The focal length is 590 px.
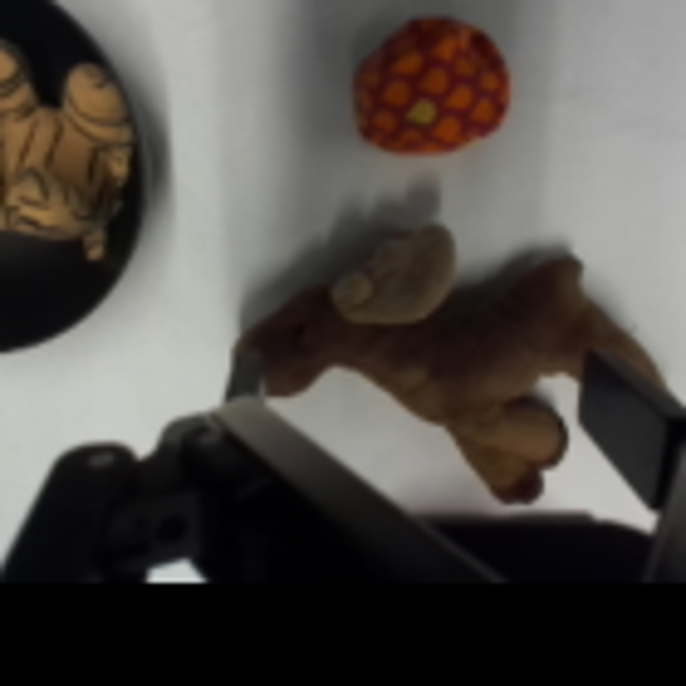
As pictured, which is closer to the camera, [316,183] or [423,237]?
[423,237]

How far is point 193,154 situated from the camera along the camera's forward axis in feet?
0.992

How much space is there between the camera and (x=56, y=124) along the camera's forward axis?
0.886ft

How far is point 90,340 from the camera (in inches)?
13.23

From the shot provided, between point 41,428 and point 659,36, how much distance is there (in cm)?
40.1

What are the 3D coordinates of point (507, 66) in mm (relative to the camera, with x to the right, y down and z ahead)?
(83, -141, 293)

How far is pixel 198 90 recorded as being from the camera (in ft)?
0.957

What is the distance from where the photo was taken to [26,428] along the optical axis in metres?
0.354

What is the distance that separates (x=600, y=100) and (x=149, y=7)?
23.4 cm

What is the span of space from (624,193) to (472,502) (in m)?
0.199

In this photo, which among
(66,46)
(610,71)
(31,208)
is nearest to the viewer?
(31,208)

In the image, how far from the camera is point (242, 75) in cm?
29.0

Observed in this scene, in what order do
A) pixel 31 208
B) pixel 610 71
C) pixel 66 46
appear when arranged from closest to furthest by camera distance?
pixel 31 208 < pixel 66 46 < pixel 610 71

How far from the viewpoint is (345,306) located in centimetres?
28.0

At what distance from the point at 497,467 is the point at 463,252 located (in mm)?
121

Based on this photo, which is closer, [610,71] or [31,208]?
[31,208]

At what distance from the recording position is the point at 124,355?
34.0 centimetres

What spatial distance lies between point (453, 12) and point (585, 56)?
0.071 meters

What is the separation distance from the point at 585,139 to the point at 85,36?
0.246 metres

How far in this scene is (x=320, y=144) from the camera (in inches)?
11.93

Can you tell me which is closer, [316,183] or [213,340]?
[316,183]

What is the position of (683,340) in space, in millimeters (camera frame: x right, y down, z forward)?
(190, -2, 347)

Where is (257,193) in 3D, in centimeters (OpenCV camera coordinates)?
(-4.6, -8.1, 31.1)
